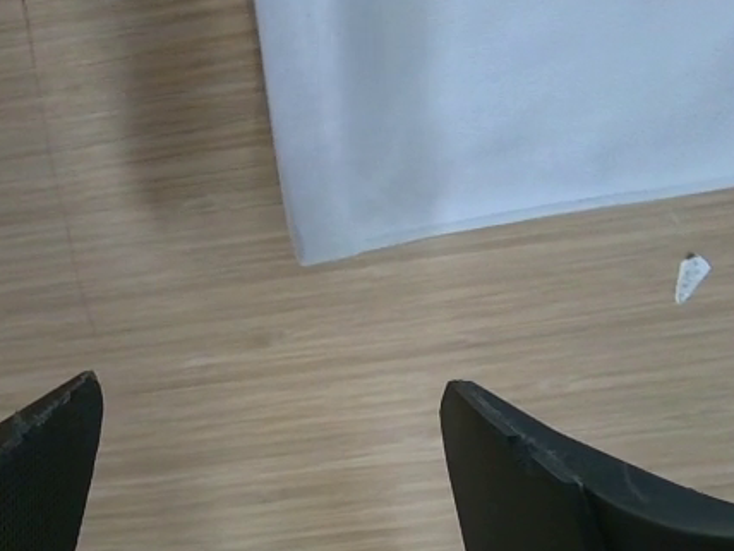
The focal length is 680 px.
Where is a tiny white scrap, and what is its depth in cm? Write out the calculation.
Location: (695, 268)
Edges: (675, 293), (702, 258)
Size in the image = sqrt((702 - 675)**2 + (293 - 258)**2) = 44 px
True size ~ 1.2 cm
Distance from the camera = focal length * true size / size in the image = 680 * 1.2 / 44 = 18.5 cm
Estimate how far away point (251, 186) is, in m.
0.177
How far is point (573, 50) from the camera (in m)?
0.160
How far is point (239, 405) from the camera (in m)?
0.217
